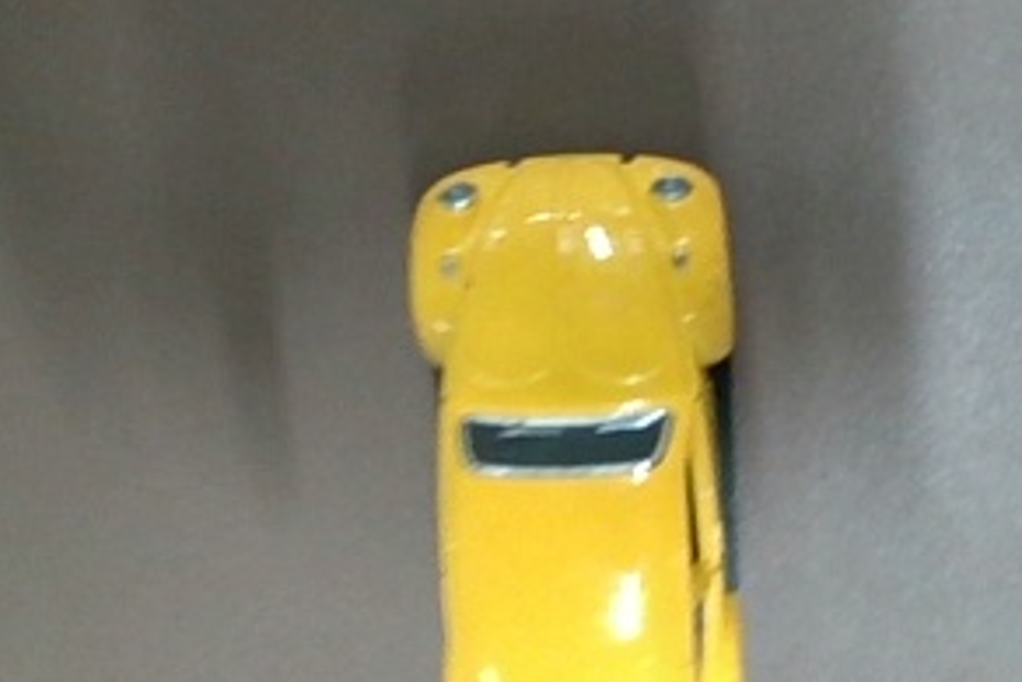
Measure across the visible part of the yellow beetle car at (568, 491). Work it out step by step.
Actual size ~ 3.7 cm
Edges: (439, 502), (725, 478)
Size in the image = sqrt((725 - 439)**2 + (502 - 478)**2) = 287 px
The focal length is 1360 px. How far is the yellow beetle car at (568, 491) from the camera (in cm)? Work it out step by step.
Depth = focal length * actual size / size in the image = 1360 * 3.7 / 287 = 17.5 cm
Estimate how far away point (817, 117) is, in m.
0.20
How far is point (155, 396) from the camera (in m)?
0.22
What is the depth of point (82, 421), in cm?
22.0
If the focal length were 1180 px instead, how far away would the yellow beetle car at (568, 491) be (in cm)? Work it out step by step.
Depth = focal length * actual size / size in the image = 1180 * 3.7 / 287 = 15.2 cm
